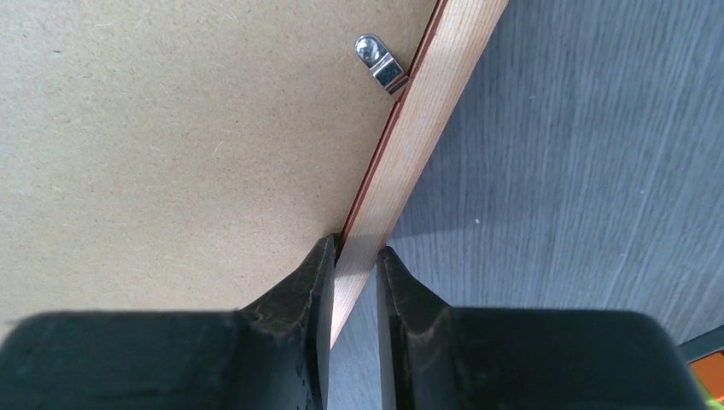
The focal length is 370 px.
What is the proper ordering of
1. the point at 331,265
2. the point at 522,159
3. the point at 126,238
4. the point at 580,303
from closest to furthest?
the point at 331,265
the point at 522,159
the point at 126,238
the point at 580,303

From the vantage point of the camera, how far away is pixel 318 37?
11.4 cm

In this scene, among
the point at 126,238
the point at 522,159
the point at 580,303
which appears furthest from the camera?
the point at 580,303

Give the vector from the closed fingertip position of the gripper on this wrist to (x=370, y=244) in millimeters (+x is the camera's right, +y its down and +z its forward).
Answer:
(5, -1, 1)

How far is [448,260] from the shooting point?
0.167m

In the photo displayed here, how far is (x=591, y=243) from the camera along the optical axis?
161 mm

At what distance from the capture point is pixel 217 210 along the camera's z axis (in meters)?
0.153

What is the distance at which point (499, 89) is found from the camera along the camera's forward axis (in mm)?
121

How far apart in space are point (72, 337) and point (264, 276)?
5.71 inches

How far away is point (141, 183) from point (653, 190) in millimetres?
202

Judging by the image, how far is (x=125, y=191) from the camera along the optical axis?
0.479ft

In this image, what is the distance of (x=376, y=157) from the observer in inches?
5.31

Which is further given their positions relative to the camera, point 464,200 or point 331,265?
point 464,200

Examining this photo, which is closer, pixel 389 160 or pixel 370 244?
pixel 389 160

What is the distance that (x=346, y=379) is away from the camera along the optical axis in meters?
0.229

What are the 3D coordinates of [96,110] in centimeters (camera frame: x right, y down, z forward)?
(-9.2, -3.3, 12.5)

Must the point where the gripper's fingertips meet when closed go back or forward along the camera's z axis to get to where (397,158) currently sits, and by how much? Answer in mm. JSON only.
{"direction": "back", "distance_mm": 19}

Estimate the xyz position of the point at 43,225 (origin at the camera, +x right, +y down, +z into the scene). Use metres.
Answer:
(-0.136, 0.008, 0.156)

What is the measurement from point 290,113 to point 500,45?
71mm

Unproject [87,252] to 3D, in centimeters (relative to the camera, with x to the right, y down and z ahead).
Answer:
(-12.5, 2.1, 16.5)

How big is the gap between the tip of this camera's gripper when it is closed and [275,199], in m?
0.038

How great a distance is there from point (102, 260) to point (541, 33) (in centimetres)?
19.9

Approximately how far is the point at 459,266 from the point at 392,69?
9.6 cm

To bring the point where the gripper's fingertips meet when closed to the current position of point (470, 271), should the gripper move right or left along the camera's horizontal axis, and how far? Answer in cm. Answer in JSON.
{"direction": "right", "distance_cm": 5.2}

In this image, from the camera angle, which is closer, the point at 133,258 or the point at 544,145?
the point at 544,145

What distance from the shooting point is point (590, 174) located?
0.141m

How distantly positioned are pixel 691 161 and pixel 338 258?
0.460 ft
